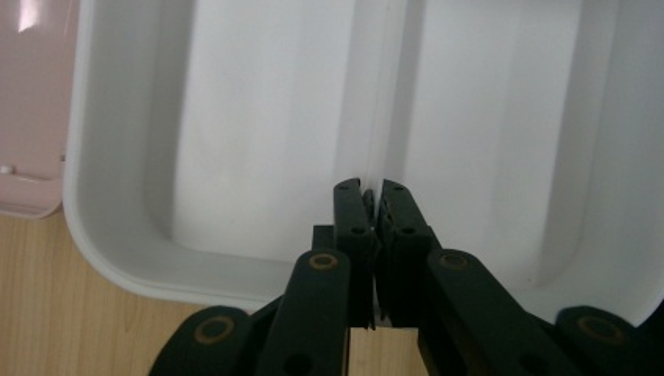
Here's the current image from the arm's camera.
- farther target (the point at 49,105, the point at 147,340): point at 147,340
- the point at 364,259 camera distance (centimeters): 8.1
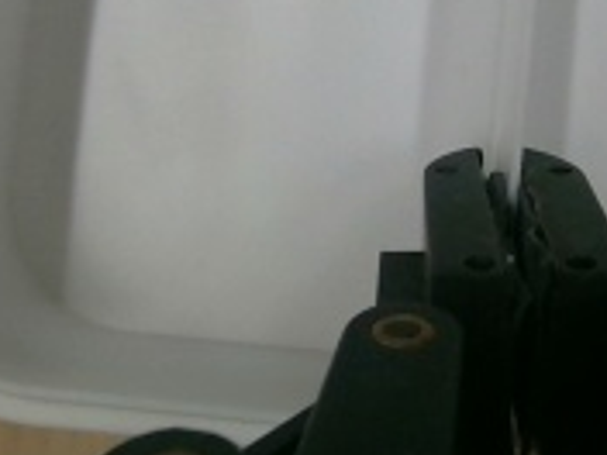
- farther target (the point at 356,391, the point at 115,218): point at 115,218
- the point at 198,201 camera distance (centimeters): 20.8
